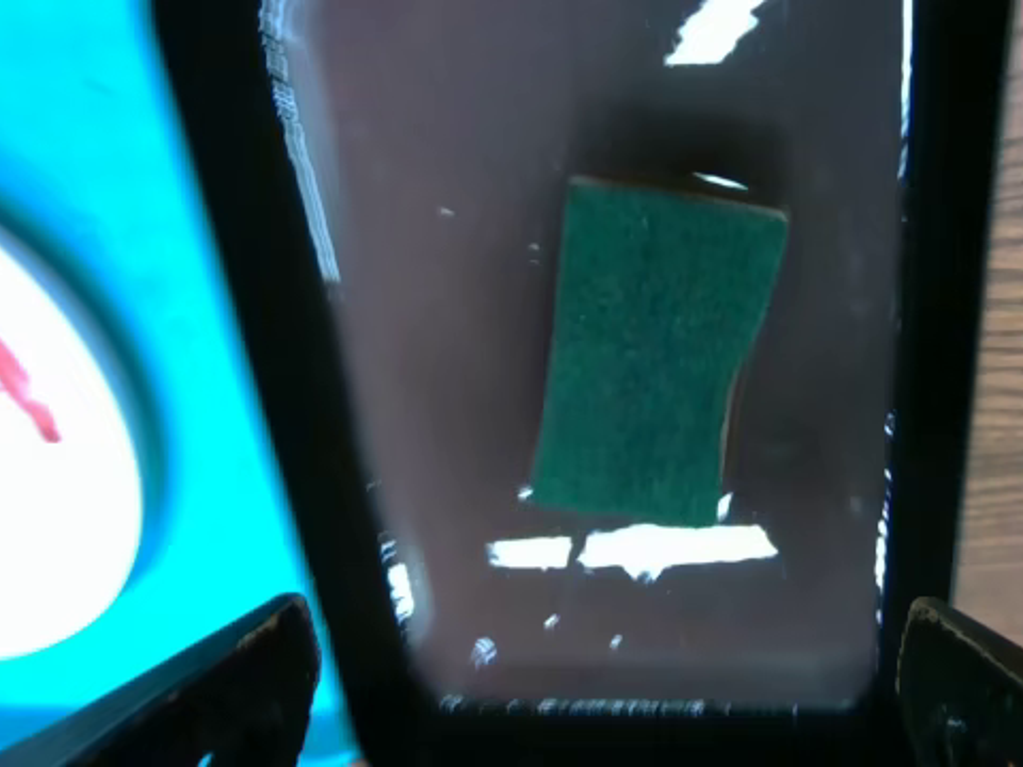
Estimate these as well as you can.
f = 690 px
**Question:** Please tell me how long the green sponge near x=670, y=256 is. (in centimetres) Tell me briefly.
**Answer:** close to 9 cm

**Question:** How wide does the green sponge near x=670, y=256 measure (centimetres)? Tell me briefly.
**Answer:** I'd estimate 5 cm.

**Question:** What depth does the camera see the green sponge near x=670, y=256 at (centimetres)? Tell me briefly.
**Answer:** Roughly 18 cm.

